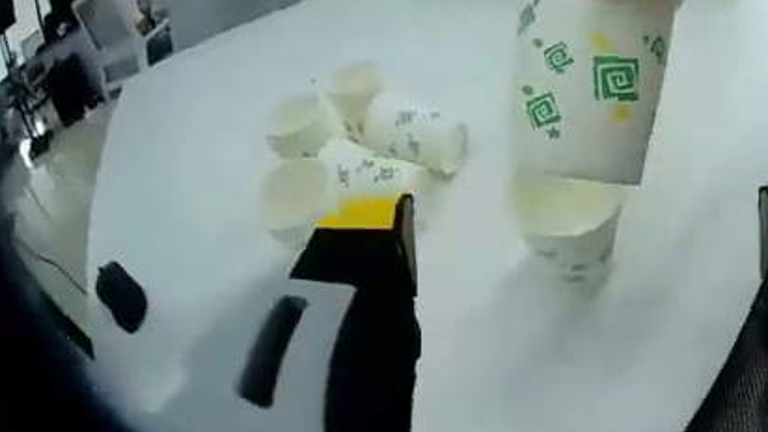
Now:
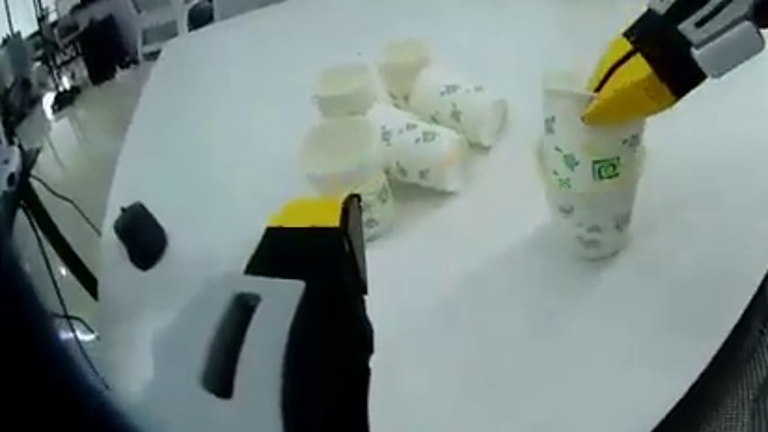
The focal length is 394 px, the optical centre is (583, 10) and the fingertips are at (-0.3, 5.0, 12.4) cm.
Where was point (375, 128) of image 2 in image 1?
[331, 169]
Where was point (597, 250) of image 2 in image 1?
[581, 287]
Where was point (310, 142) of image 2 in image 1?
[268, 187]
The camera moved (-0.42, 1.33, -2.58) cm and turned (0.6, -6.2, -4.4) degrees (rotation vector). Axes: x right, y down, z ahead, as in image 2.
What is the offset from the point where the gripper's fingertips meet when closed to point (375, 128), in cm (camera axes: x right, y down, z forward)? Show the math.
In image 1: (331, 169)
Lens distortion: too large to triangulate
Estimated depth: about 26.8 cm
Right of the camera: about -16.2 cm
Down from the camera: about 9.3 cm
From the fingertips = (right, down, depth) - fingertips = (-16.2, 9.3, 26.8) - (-0.3, 5.0, 12.4) = (-15.9, 4.3, 14.4) cm
Between the fingers? no
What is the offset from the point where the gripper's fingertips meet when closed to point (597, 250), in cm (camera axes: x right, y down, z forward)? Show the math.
In image 1: (581, 287)
Lens distortion: too large to triangulate
Estimated depth: about 23.8 cm
Right of the camera: about 1.0 cm
Down from the camera: about 16.8 cm
From the fingertips = (right, down, depth) - fingertips = (1.0, 16.8, 23.8) - (-0.3, 5.0, 12.4) = (1.3, 11.8, 11.4) cm
Between the fingers? no
